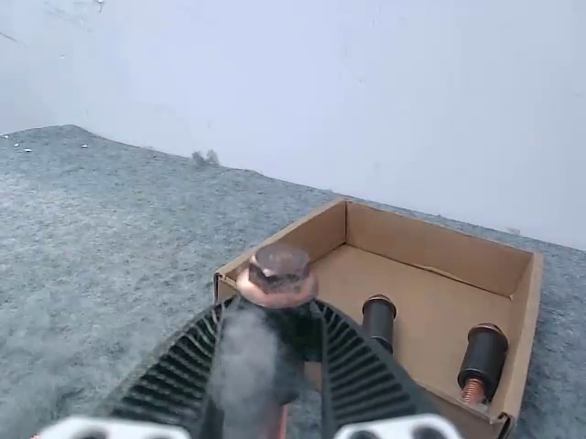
1. what is distance of the dark sleeve @ [294, 332] to the camera
Give it in inches. Just the number.
4.0
2. Which of these two is further from the camera: the bolt @ [276, 273], the surface at [518, 88]?
surface at [518, 88]
3. What's the camera's distance to the surface at [298, 127] in inches? Just the number.
17.8
4. Say how far the bolt @ [276, 273] is from the dark sleeve @ [294, 332]. Give it in inches. Just the number.
0.7
